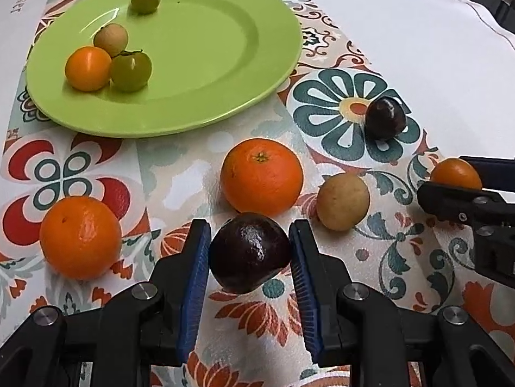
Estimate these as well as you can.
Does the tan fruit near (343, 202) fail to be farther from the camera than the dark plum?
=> No.
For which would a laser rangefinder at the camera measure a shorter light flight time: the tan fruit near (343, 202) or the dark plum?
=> The dark plum.
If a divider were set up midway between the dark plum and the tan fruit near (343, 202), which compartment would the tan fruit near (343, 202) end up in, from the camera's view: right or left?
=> Right.
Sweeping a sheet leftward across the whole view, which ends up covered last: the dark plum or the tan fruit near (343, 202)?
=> The dark plum.
